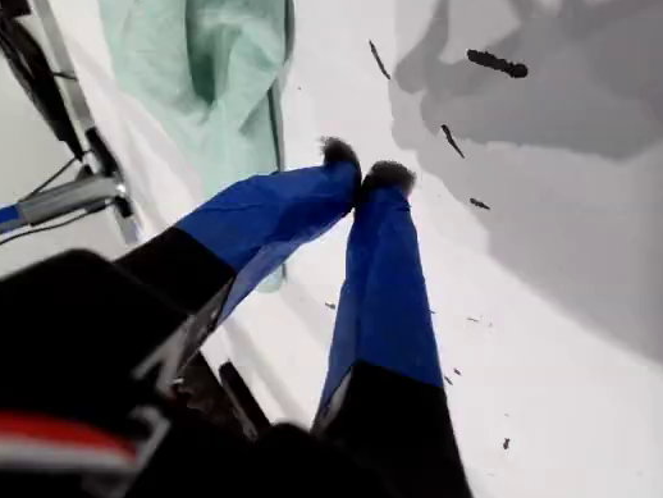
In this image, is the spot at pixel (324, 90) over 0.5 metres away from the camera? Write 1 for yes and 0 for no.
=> 0
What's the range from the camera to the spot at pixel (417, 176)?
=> 18.7 centimetres
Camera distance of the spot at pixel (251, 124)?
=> 25.4 centimetres
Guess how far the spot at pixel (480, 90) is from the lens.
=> 15.0 centimetres
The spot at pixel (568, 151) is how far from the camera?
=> 13.6 centimetres
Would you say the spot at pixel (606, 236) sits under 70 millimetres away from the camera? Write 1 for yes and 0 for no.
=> 0
